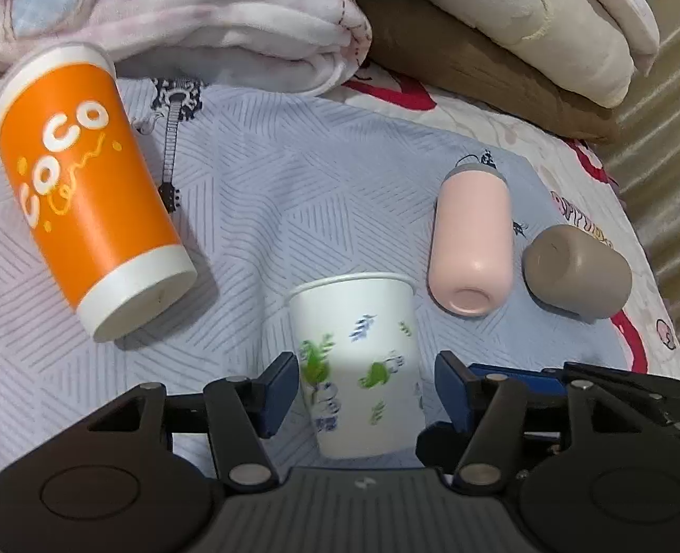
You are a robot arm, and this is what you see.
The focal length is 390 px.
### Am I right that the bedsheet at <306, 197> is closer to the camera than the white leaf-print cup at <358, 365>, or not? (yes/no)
no

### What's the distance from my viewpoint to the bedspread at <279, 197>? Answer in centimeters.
25.7 centimeters

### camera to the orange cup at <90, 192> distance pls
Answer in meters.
0.133 meters

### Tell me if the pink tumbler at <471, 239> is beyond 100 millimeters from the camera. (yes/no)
yes

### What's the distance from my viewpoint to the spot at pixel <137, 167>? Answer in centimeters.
15.5 centimeters

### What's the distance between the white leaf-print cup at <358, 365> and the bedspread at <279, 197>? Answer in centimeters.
13.7 centimeters

